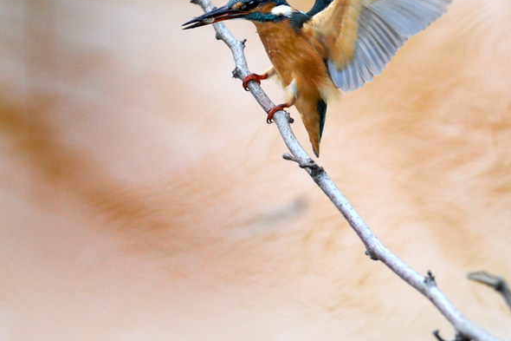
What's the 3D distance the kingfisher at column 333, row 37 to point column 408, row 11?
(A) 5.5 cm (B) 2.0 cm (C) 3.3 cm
A
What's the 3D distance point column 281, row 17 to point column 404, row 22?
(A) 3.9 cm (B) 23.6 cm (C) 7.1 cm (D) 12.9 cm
C
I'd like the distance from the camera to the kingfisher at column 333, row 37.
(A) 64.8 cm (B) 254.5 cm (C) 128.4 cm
A
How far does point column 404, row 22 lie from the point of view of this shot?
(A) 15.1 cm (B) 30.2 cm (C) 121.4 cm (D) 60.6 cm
D
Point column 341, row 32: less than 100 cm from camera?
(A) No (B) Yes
B
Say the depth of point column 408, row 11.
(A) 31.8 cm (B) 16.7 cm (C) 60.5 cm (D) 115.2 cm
C
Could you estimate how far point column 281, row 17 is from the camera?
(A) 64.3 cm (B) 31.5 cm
A
